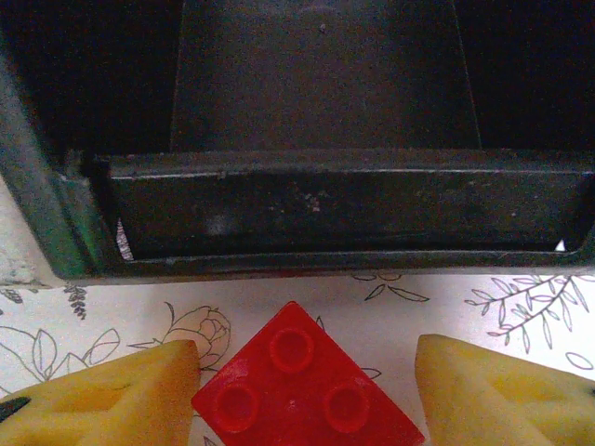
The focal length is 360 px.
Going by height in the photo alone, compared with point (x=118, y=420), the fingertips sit higher.
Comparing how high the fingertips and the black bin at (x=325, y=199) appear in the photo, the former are lower.
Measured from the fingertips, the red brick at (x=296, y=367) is 1.6 cm away.
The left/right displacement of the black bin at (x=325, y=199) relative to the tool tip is 0.3 cm right.
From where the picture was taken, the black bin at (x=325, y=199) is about 6.6 cm away.
